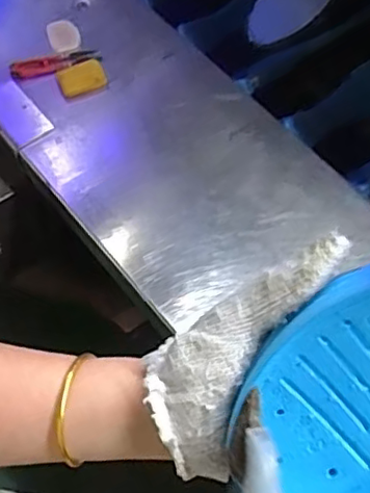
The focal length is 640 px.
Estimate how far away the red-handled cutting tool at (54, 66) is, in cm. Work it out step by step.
Opposite edges: (9, 73), (99, 54)
True size across the line of sight ≈ 10.3 cm
Size in pixels = √((99 - 9)² + (73 - 54)²) = 92 px
Distance from the camera = focal length × true size / size in pixels = 640 × 10.3 / 92 = 71.7 cm
